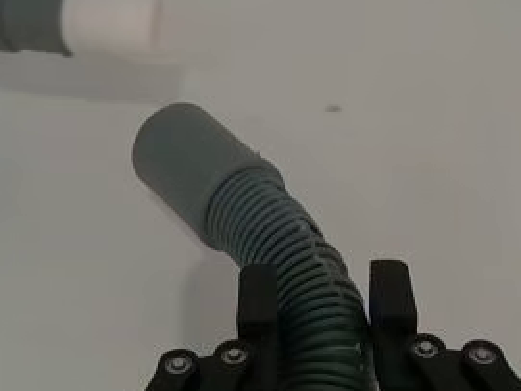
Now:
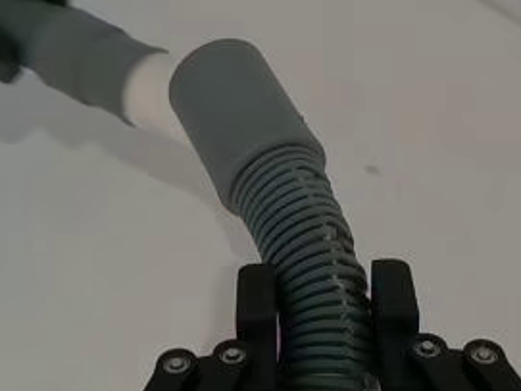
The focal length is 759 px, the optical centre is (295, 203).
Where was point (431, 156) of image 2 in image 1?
[390, 78]
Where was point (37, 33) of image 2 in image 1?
moved
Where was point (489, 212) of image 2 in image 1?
[470, 134]
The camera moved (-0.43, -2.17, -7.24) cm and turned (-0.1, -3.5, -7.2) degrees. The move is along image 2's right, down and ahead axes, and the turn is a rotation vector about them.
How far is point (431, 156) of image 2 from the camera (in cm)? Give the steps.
Match in image 1: (390, 78)
Lens distortion: small
Corrected for the turn = (390, 78) rotated by (0.1, 3.5, 7.2) degrees = (453, 91)
Disparity in y = 91 − 156 = -65 px
Pixels from centre = 91 − 203 = -112 px
Depth = (focal length × move down − pixels from centre × move ahead) ÷ disparity = (759 × (-2.17) − (-112) × (-7.24)) ÷ (-65) = (-1647.03 − 810.88) ÷ (-65) = -2457.91 ÷ (-65) = 37.8 cm
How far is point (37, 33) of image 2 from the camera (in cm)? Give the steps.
Match in image 1: it moved, so can't triangulate
Estimated depth ≈ 24.3 cm
